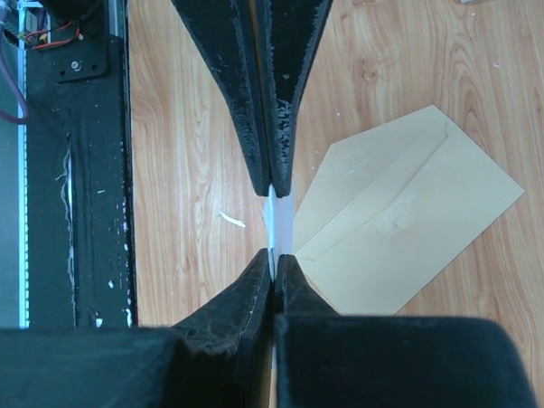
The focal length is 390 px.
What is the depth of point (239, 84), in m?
0.10
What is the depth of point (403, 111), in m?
0.41
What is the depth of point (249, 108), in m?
0.10
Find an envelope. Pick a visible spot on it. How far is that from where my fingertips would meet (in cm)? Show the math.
Where the fingertips would meet: pixel (276, 262), depth: about 14.9 cm
Envelope: pixel (409, 192), depth: about 39.9 cm
Ahead = object depth - fingertip depth = 39.9 - 14.9 = 25.0 cm
Right of the fingertips: about 12.7 cm
Down from the fingertips: about -4.1 cm
Distance = sqrt(ahead^2 + right^2 + down^2) = sqrt(25.0^2 + 12.7^2 + (-4.1)^2) = 28.3 cm
